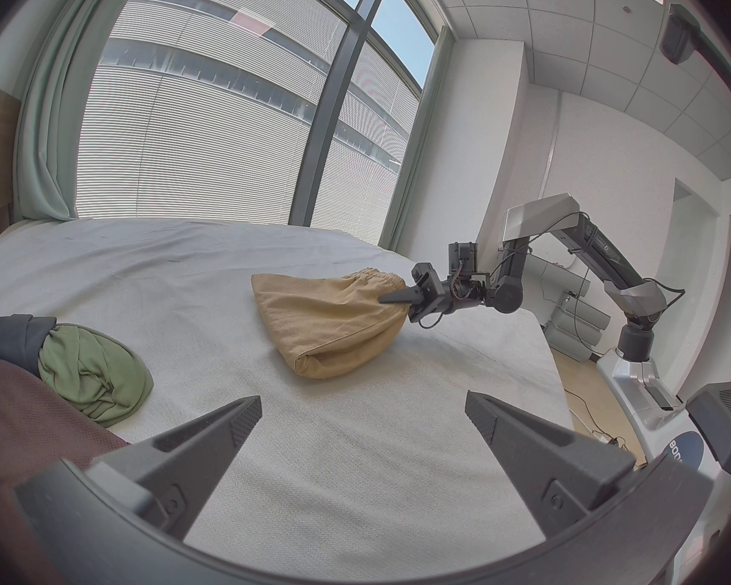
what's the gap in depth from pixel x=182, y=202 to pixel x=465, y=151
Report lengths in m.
around 0.88 m
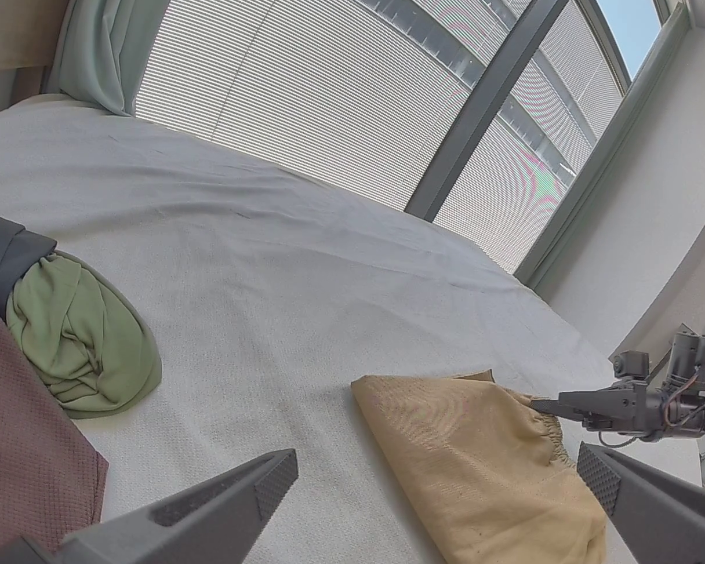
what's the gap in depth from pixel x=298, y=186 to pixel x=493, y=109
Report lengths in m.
around 0.31 m
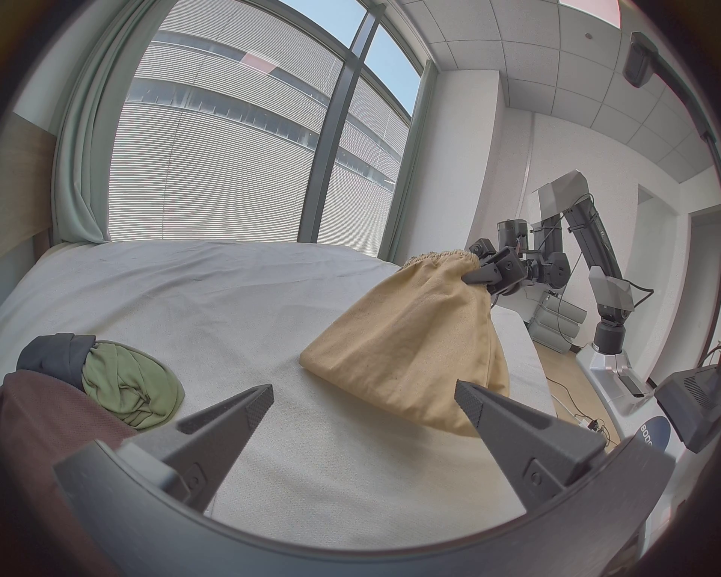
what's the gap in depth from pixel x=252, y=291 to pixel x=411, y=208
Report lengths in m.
around 1.62 m
